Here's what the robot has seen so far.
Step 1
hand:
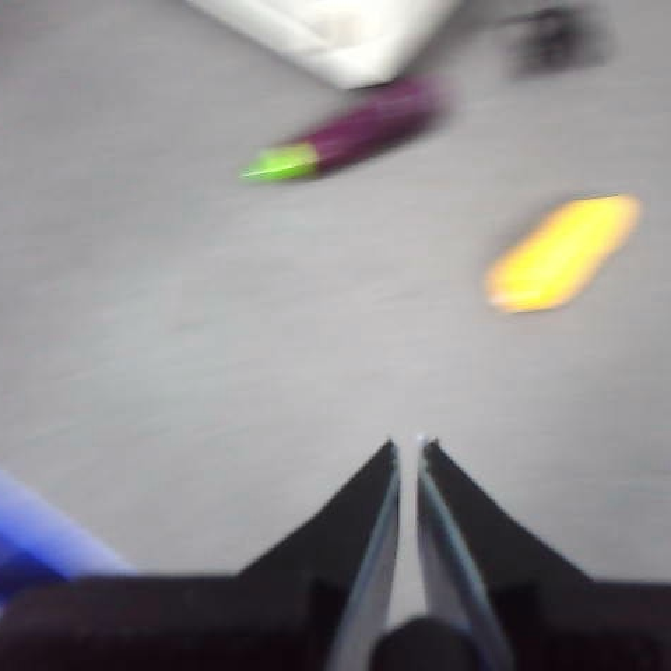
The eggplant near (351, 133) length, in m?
0.156 metres.

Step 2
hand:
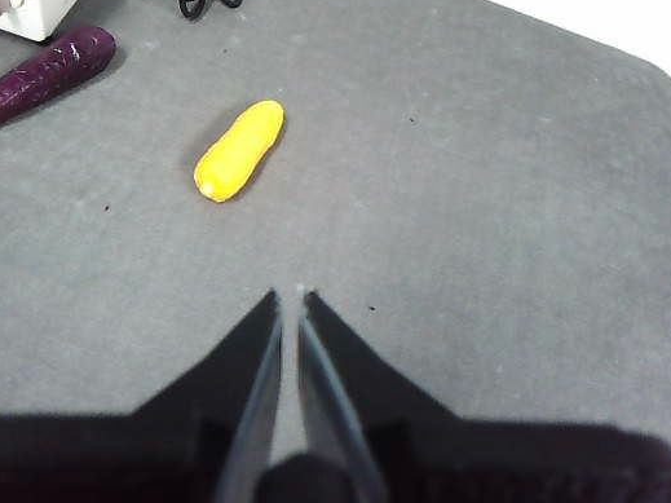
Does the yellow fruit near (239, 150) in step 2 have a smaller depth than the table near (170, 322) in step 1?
No.

